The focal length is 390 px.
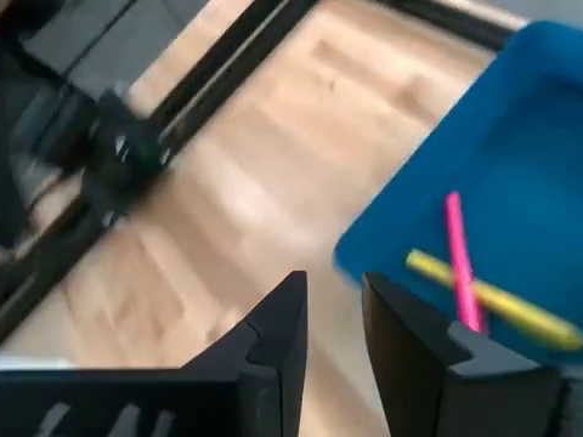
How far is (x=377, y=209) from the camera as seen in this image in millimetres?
310

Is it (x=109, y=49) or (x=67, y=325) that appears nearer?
(x=67, y=325)

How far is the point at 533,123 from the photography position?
335 mm

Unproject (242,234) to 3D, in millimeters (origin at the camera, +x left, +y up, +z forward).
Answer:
(53, -18, 429)

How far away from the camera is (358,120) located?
416mm

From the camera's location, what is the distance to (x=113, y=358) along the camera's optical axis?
44.4 centimetres

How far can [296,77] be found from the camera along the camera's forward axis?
0.480 metres

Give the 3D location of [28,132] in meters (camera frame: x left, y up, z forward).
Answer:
(0.262, 0.086, 0.397)

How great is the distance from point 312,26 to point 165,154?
0.248 metres

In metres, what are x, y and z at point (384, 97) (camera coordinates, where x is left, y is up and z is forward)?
(-0.098, 0.127, 0.412)

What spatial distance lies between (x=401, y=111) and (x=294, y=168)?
0.125 metres

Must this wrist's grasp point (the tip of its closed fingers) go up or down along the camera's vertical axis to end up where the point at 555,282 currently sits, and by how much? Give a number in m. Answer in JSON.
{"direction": "down", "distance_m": 0.029}

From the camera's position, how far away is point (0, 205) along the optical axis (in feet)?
0.685

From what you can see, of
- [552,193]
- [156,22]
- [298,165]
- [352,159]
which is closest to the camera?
[552,193]

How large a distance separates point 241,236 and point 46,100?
241 millimetres

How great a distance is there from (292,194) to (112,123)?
0.262 meters

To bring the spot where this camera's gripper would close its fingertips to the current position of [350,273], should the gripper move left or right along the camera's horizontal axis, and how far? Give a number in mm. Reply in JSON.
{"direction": "right", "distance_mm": 33}

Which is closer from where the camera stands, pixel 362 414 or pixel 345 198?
pixel 362 414

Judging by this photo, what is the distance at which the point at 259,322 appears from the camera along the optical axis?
0.241 feet

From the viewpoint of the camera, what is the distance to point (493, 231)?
0.319 meters

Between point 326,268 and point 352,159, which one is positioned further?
point 352,159

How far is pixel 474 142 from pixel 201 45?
41.9 centimetres

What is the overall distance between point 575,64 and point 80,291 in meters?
0.582

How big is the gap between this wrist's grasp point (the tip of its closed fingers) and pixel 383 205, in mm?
214

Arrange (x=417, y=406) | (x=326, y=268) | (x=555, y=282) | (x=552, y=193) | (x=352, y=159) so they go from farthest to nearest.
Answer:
(x=352, y=159)
(x=326, y=268)
(x=552, y=193)
(x=555, y=282)
(x=417, y=406)

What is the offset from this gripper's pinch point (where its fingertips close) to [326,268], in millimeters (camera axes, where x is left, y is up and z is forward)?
(-20, -28, 263)

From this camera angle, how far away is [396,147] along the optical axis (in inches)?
15.16
